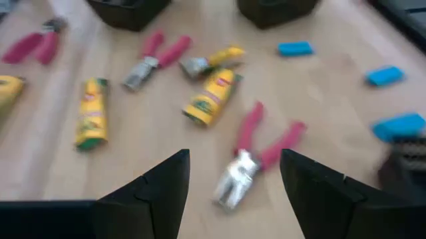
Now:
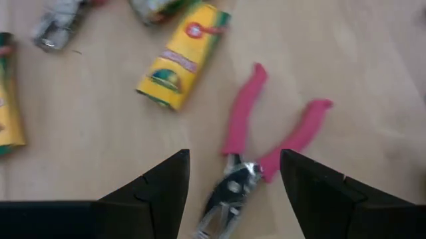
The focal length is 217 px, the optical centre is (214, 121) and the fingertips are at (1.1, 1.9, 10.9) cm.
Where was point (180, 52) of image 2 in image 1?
[212, 93]
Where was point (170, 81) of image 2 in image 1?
[205, 107]
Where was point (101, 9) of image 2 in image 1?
[162, 71]
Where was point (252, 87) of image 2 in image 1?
[254, 114]
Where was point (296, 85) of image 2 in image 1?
[284, 116]
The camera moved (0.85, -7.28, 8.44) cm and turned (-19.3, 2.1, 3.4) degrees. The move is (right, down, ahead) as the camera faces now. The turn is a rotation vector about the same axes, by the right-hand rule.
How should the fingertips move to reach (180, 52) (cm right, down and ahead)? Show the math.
Same point in image 1: (212, 93)
Lens distortion: small
Without the rotation = (212, 93) rotated by (19.3, -2.1, -3.4) degrees = (199, 12)
Disparity in y = 12 − 52 = -40 px
Pixels from centre = 12 − 121 = -109 px
Depth = (focal length × move down − pixels from centre × move ahead) / disparity = (217 × (-7.28) − (-109) × 8.44) / (-40) = (-1579.76 − (-919.96)) / (-40) = -659.8 / (-40) = 16.5 cm
Right of the camera = (x − centre x) × depth / focal length = (180 − 214) × 16.5 / 217 = -2.6 cm
Down from the camera = (y − centre y) × depth / focal length = (52 − 121) × 16.5 / 217 = -5.2 cm
From the fingertips = (right, down, depth) − fingertips = (-2.6, -5.2, 16.5) − (1.1, 1.9, 10.9) = (-3.7, -7.1, 5.6) cm
Would the fingertips close on that exact spot? no
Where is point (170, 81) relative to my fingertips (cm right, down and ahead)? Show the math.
Same point in image 1: (205, 107)
Lens distortion: small
Without the rotation = (205, 107) rotated by (19.3, -2.1, -3.4) degrees = (193, 30)
Disparity in y = 30 − 81 = -51 px
Pixels from centre = 30 − 121 = -91 px
Depth = (focal length × move down − pixels from centre × move ahead) / disparity = (217 × (-7.28) − (-91) × 8.44) / (-51) = (-1579.76 − (-768.04)) / (-51) = -811.72 / (-51) = 15.9 cm
Right of the camera = (x − centre x) × depth / focal length = (170 − 214) × 15.9 / 217 = -3.2 cm
Down from the camera = (y − centre y) × depth / focal length = (81 − 121) × 15.9 / 217 = -2.9 cm
From the fingertips = (right, down, depth) − fingertips = (-3.2, -2.9, 15.9) − (1.1, 1.9, 10.9) = (-4.3, -4.8, 5.0) cm
Would the fingertips close on that exact spot? no
